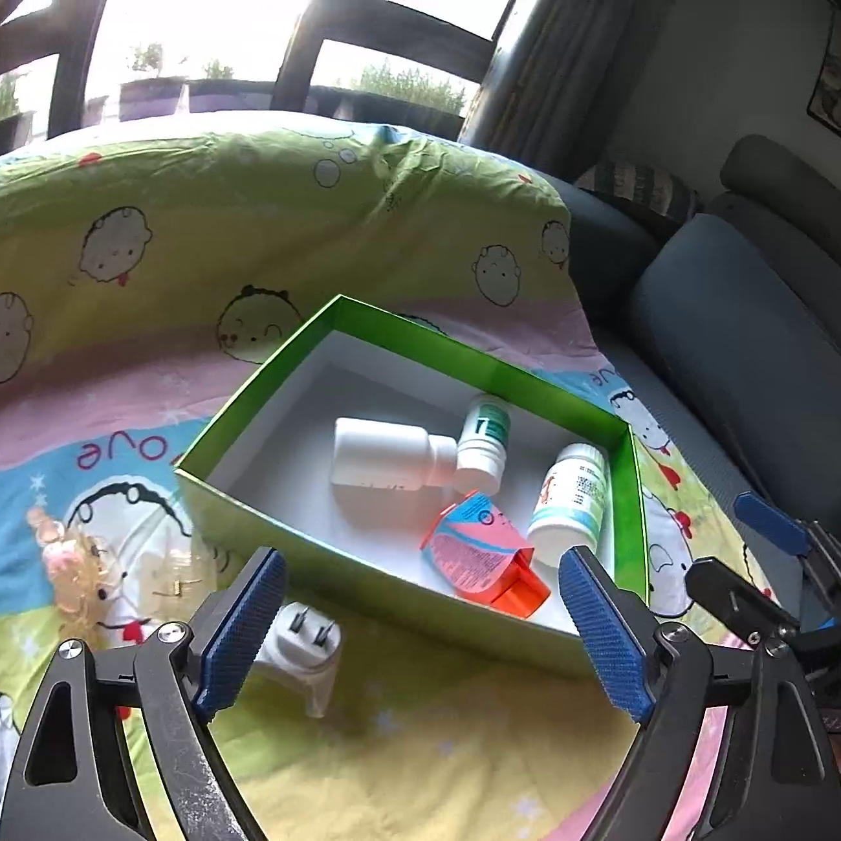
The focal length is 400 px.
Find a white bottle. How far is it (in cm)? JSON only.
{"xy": [376, 453], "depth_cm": 25.7}
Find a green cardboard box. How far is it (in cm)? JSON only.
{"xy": [253, 474], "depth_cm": 25.8}
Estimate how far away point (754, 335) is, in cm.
51.5
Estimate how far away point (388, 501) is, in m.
0.28
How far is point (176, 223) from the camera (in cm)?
27.5
